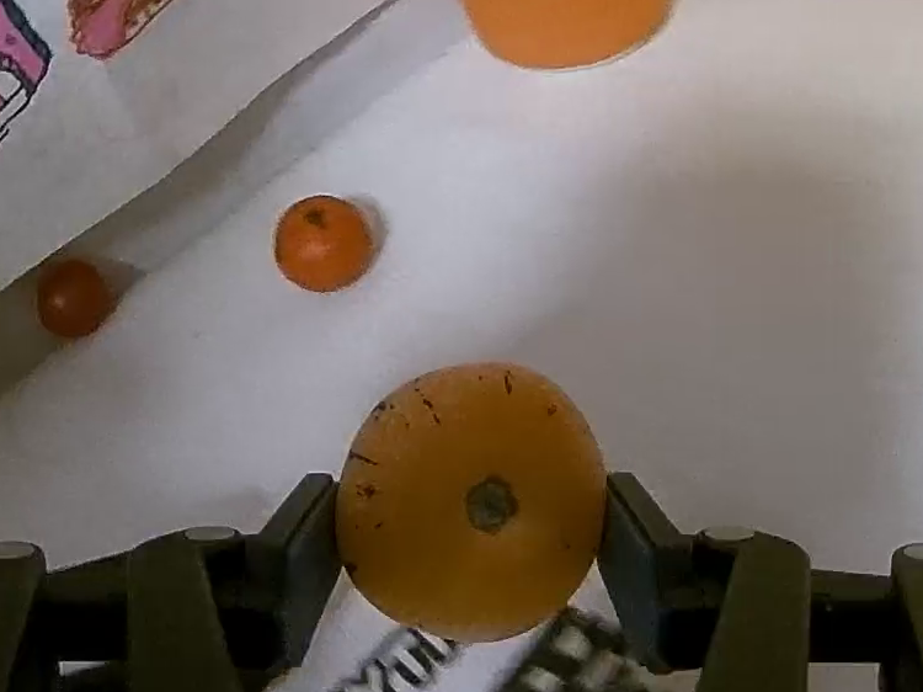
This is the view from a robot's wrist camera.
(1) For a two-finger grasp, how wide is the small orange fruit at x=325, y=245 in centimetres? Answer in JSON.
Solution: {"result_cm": 2.9}
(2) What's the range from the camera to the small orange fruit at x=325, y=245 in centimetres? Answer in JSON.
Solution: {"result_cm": 26.5}
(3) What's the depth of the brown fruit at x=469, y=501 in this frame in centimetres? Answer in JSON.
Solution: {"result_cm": 12.7}
